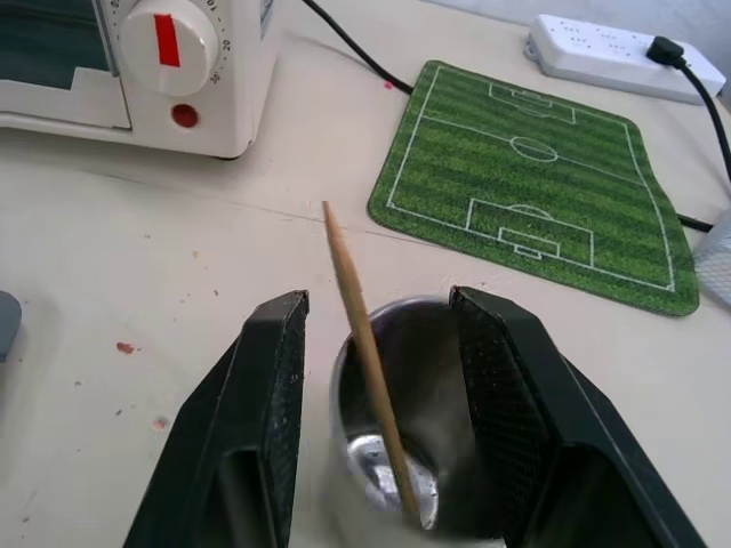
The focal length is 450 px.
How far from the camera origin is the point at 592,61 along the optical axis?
44.4 centimetres

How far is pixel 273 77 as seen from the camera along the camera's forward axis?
356 millimetres

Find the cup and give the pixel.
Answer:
[400, 481]

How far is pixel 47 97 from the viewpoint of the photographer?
217 millimetres

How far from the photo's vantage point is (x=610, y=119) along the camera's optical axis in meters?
0.413

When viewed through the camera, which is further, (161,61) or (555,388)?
(161,61)

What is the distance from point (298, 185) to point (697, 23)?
0.564 metres

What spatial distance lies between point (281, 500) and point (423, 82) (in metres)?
0.376

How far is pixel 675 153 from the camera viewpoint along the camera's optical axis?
39.9 cm

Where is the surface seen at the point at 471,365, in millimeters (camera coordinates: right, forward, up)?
(22, 88, -19)

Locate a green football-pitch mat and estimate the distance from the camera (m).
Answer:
[537,184], 0.311 m

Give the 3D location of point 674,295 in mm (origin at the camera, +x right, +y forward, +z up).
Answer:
(190, 268, -15)

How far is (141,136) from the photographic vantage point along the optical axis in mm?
231

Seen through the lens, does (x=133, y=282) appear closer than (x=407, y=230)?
Yes

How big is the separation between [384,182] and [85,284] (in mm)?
177

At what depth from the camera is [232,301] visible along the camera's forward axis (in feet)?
0.695

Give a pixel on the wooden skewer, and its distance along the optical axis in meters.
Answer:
(359, 332), 0.094 meters

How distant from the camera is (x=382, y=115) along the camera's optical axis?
34.8 cm

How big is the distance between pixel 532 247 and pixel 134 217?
22.8 centimetres

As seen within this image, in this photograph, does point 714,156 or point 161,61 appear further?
point 714,156
